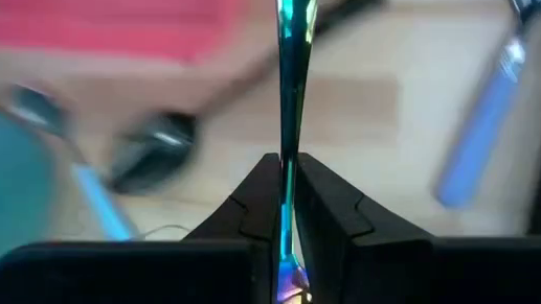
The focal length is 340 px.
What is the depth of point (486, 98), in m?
0.191
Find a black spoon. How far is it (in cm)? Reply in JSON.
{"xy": [154, 150], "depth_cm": 23.1}
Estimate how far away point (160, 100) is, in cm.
22.3
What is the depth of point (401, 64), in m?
0.194
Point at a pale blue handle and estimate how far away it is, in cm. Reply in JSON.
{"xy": [458, 184], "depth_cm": 20.7}
